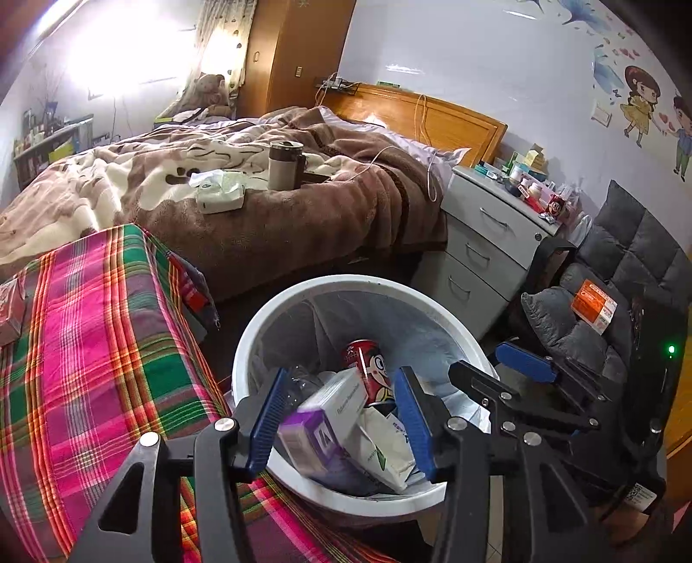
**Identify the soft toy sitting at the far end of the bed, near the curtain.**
It is a brown teddy bear.

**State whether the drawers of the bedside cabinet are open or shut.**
Shut

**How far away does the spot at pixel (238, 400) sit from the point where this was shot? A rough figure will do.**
approximately 17 cm

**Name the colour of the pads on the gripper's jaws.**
Blue

